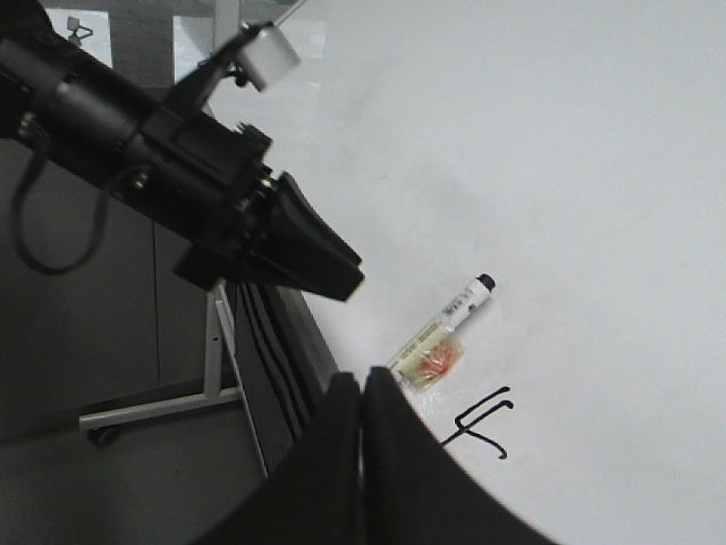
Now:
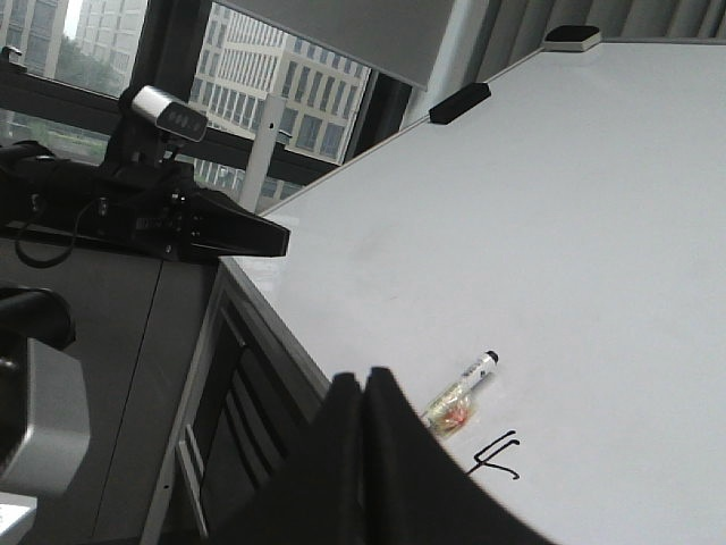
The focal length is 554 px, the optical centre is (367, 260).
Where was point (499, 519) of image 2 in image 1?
on the gripper
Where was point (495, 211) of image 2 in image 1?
[519, 35]
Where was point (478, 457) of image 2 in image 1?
[460, 420]
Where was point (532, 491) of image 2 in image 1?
[522, 479]
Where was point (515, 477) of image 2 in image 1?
[502, 455]
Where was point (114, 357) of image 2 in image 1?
[127, 227]
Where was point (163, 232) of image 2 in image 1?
moved
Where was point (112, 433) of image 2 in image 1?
[150, 296]
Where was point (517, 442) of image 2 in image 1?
[510, 404]
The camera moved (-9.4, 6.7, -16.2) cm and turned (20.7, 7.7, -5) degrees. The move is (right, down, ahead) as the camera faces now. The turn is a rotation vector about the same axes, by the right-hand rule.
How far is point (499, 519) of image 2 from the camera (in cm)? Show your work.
Same point in image 1: it moves with the camera, so can't triangulate
Depth ≈ 6.5 cm
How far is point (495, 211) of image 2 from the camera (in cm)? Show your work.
Same point in image 1: (519, 35)
Lens distortion: small
With the camera's turn undone = (519, 35) rotated by (-20.7, -7.7, 5) degrees = (442, 259)
Disparity in x = 442 − 495 = -53 px
Pixels from centre = 442 − 367 = 75 px
Depth = (focal length × move right − pixels from centre × move ahead) / disparity = (554 × (-9.4) − 75 × (-16.2)) / (-53) = (-5207.6 − (-1215)) / (-53) = -3992.6 / (-53) = 75.3 cm
